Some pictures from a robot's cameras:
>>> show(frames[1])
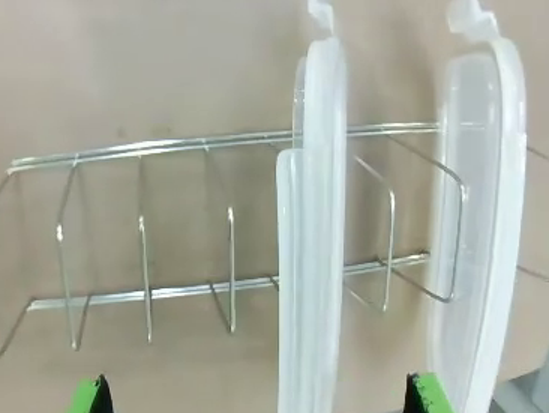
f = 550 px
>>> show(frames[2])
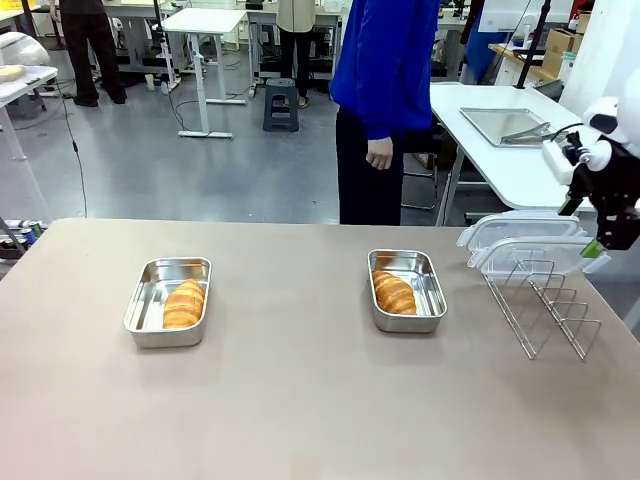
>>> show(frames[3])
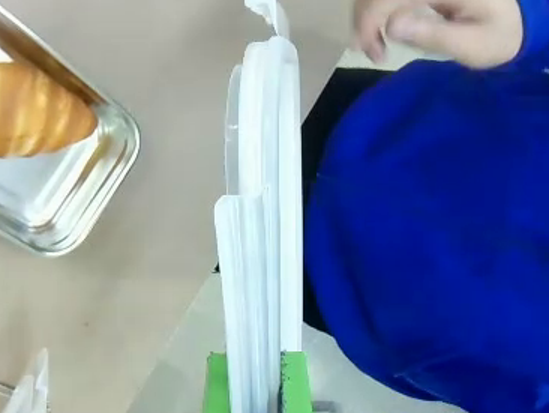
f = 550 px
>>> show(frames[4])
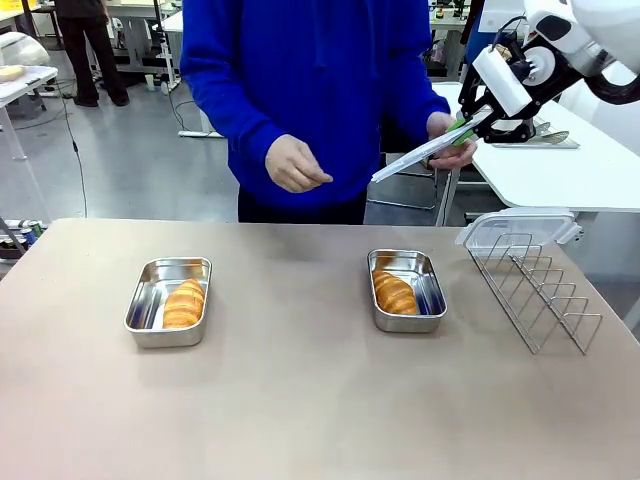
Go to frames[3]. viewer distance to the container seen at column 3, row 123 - 31.4 centimeters
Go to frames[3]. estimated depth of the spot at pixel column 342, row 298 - 52.2 centimeters
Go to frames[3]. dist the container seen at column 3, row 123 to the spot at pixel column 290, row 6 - 29.1 centimeters
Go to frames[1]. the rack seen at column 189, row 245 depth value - 31.3 centimeters
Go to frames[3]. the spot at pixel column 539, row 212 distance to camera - 39.7 centimeters
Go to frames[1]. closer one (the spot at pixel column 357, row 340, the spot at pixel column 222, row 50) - the spot at pixel column 222, row 50
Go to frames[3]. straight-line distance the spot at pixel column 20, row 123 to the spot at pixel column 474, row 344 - 37.3 centimeters
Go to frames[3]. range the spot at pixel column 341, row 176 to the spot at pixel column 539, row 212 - 19.9 centimeters
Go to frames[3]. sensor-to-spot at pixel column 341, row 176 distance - 53.2 centimeters
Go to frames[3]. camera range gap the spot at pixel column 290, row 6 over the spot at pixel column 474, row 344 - 8.1 centimeters
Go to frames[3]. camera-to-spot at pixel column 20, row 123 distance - 32.2 centimeters
